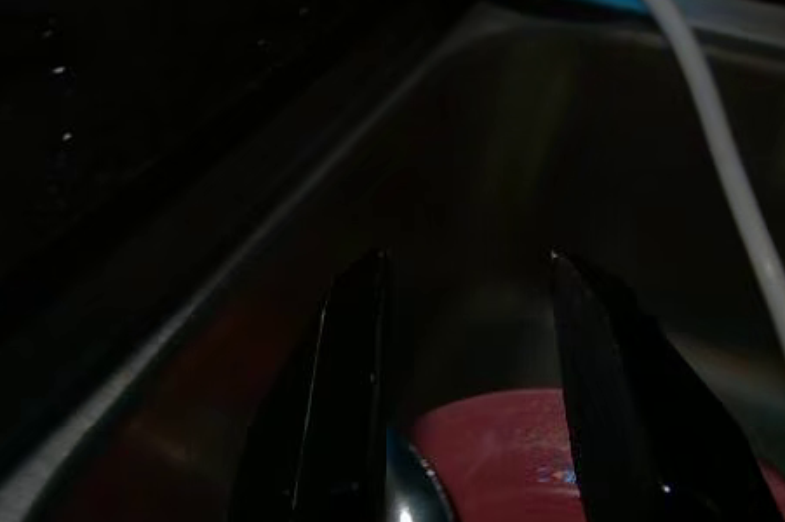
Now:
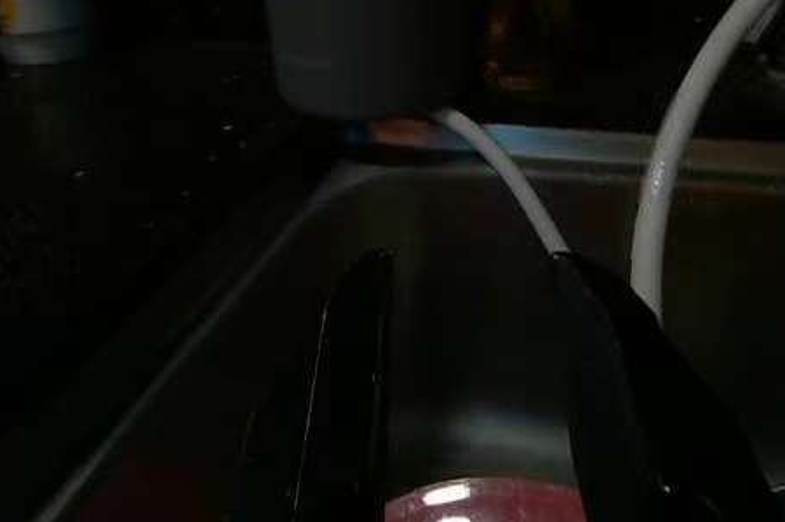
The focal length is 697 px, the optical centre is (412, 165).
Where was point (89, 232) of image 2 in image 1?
[190, 43]
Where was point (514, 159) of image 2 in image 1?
[696, 31]
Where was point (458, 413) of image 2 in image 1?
hidden
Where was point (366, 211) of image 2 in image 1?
[504, 66]
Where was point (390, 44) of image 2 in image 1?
out of view
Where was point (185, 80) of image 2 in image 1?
out of view
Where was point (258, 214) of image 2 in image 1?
[385, 51]
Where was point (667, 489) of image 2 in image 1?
on the gripper
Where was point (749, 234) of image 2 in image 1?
out of view
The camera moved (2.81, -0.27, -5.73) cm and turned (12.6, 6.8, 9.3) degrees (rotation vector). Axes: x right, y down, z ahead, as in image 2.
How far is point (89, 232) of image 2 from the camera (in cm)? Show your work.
Same point in image 1: (190, 43)
Lens distortion: small
Without the rotation = (190, 43) rotated by (-12.6, -6.8, -9.3) degrees = (92, 241)
Shift in y = 241 - 232 = 9 px, too small to triangulate
Estimated depth ≈ 27.7 cm
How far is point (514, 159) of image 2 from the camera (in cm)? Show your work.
Same point in image 1: (696, 31)
Lens distortion: small
Without the rotation = (696, 31) rotated by (-12.6, -6.8, -9.3) degrees = (587, 153)
Shift in x = 587 - 514 = 73 px
Pixels from centre = 587 - 412 = 175 px
Depth = (focal length * move right - pixels from centre * move ahead) / shift = (697 * 2.81 - 175 * (-5.73)) / 73 = (1958.57 - (-1002.75)) / 73 = 2961.32 / 73 = 40.6 cm
